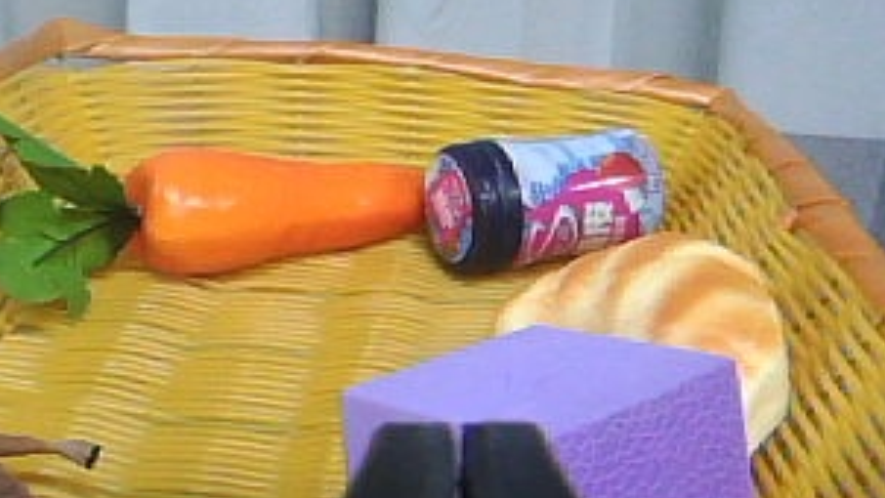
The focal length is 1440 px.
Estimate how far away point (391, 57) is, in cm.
58.6
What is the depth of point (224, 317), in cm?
46.9
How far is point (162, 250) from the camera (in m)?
0.478
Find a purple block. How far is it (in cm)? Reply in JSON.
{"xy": [637, 417], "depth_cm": 26.8}
